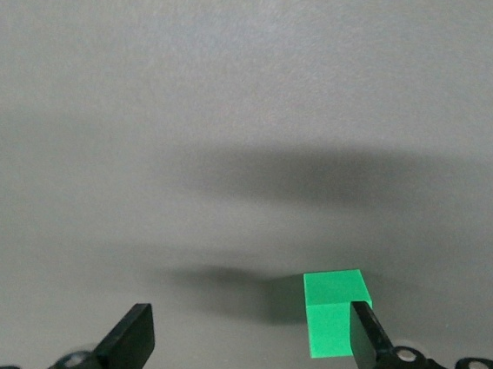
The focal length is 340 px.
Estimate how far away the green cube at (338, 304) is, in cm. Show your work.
Actual size ~ 4.8 cm
Edges: (336, 270), (342, 355)
Size in pixels = sqrt((342 - 336)**2 + (355 - 270)**2) = 85 px
Distance from the camera = focal length * actual size / size in pixels = 340 * 4.8 / 85 = 19.2 cm
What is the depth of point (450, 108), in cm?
17.7
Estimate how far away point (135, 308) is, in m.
0.142
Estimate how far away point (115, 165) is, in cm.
19.6
